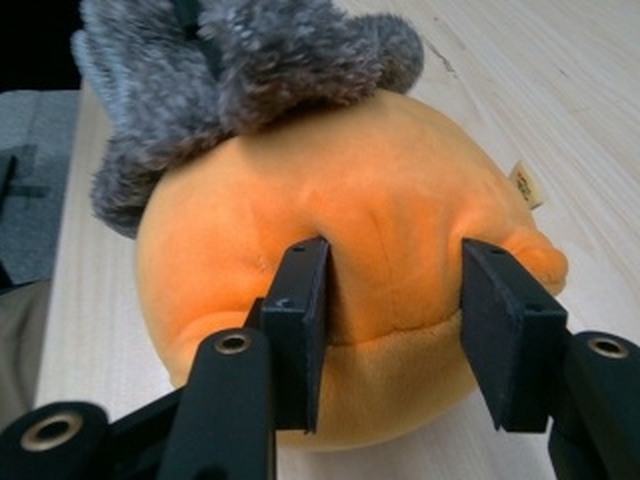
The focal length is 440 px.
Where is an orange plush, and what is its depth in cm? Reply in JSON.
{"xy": [367, 175], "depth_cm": 9.2}
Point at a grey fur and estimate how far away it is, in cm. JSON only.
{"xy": [305, 55], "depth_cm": 9.1}
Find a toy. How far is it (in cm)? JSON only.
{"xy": [275, 149], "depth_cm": 9.7}
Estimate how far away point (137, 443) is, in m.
0.06
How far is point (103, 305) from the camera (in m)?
0.20
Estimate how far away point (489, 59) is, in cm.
33.6
